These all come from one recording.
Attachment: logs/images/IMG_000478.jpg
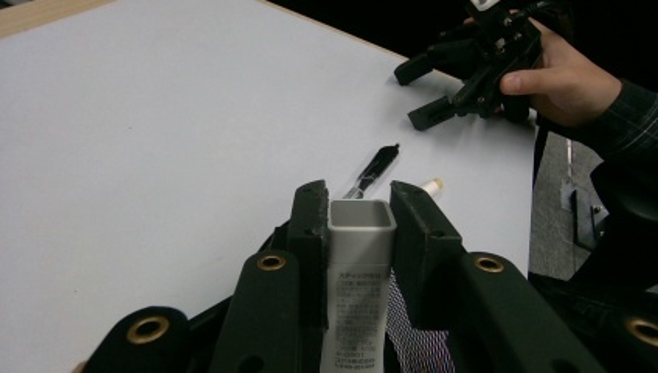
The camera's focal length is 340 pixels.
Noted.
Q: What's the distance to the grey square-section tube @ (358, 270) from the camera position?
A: 9.4 centimetres
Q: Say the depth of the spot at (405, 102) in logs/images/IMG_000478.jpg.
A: 37.0 centimetres
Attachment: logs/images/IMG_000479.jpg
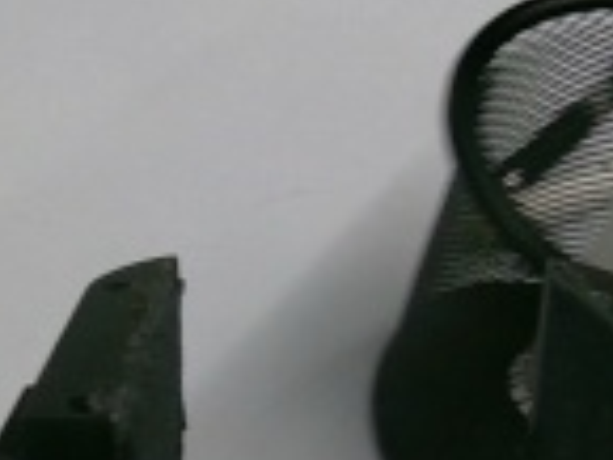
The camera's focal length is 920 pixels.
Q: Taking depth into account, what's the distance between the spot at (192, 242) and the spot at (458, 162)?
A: 12.3 centimetres
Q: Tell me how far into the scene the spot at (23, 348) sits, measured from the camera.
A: 22.6 centimetres
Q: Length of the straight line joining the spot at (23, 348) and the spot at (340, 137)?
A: 11.9 centimetres
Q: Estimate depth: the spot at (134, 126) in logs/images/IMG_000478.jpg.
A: 27.7 centimetres
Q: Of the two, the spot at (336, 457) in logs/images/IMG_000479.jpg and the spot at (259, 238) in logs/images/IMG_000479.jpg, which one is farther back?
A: the spot at (259, 238) in logs/images/IMG_000479.jpg
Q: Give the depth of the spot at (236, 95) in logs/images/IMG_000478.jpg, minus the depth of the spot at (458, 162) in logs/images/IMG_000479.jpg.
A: 18.0 centimetres
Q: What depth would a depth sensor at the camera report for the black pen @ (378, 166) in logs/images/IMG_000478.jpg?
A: 28.3 centimetres
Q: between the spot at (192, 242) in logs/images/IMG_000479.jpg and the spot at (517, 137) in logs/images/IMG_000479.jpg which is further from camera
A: the spot at (192, 242) in logs/images/IMG_000479.jpg
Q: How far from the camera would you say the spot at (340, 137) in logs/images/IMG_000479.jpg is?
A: 29.0 centimetres
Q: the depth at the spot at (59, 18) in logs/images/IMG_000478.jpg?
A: 37.4 centimetres
